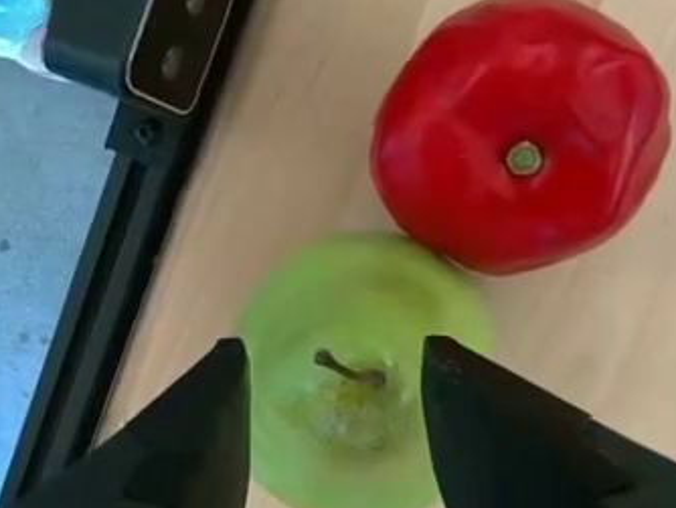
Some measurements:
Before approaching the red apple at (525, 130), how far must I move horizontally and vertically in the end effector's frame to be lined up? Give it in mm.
It's 43 millimetres to the right and 34 millimetres up in the gripper's frame.
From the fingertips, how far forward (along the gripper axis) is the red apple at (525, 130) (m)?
Estimated 0.042 metres.
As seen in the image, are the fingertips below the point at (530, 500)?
No.
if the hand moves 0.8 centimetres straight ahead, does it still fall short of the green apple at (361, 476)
yes
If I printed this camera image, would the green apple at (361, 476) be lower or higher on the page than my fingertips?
The green apple at (361, 476) is lower in the camera image.
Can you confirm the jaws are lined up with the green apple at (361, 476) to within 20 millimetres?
no
